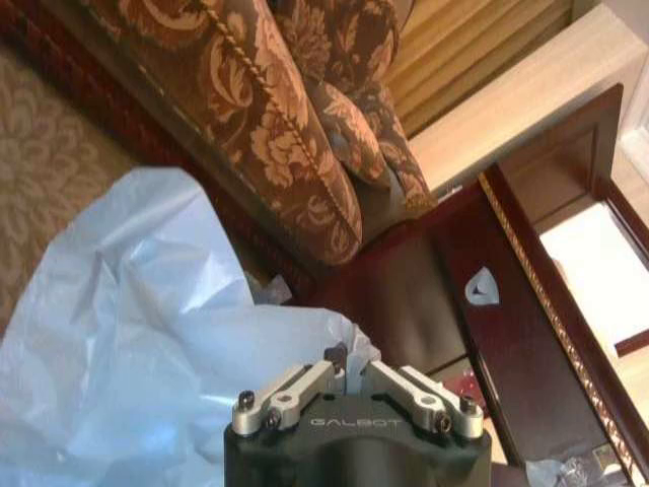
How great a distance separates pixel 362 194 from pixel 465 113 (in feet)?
6.123

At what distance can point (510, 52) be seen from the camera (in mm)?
3040

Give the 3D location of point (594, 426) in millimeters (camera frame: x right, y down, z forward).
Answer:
(405, 206, 499)

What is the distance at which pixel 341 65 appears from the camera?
4.996ft

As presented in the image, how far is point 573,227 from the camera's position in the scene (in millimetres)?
2934

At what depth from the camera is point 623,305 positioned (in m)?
2.585

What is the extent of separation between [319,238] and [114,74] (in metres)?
0.662

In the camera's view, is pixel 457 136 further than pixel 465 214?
Yes

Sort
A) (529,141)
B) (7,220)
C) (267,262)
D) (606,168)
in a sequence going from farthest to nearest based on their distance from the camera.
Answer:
(606,168)
(529,141)
(267,262)
(7,220)

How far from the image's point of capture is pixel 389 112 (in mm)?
1681

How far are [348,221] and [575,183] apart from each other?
8.437ft

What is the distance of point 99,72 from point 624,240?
3.582 m

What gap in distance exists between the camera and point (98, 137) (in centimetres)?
82.7

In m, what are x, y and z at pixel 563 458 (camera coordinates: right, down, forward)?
(0.362, 0.246, 0.505)

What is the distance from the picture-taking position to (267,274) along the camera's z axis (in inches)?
52.67

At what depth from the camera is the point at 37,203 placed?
64.2 cm

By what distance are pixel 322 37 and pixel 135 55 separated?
93.8cm

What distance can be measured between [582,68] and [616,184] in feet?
3.183

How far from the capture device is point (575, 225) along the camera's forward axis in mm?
2934

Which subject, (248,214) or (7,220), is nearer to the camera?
(7,220)

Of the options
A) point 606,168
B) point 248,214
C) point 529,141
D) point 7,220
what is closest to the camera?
point 7,220

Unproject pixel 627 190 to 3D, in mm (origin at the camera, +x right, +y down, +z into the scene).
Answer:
(2549, -357, 2804)

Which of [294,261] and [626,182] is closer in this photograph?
[294,261]
